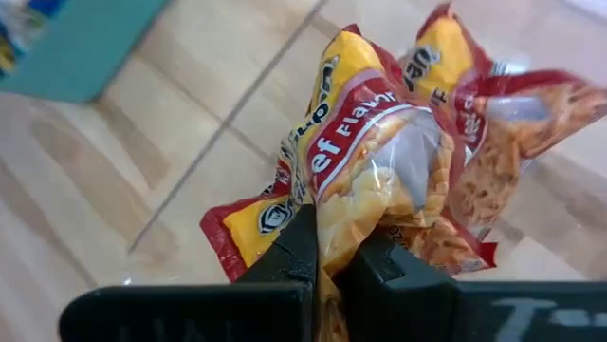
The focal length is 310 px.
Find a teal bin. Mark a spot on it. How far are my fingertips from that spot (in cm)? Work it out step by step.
Where the fingertips would meet: pixel (332, 222), depth ~ 10.9 cm
Teal bin: pixel (64, 71), depth ~ 25.5 cm
Ahead = object depth - fingertip depth = 25.5 - 10.9 = 14.6 cm
Right of the fingertips ~ -20.8 cm
Down from the fingertips ~ -9.9 cm
Distance = sqrt(ahead**2 + right**2 + down**2) = sqrt(14.6**2 + (-20.8)**2 + (-9.9)**2) = 27.3 cm
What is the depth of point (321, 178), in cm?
9.2
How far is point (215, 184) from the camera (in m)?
0.259
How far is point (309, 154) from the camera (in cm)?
10.2
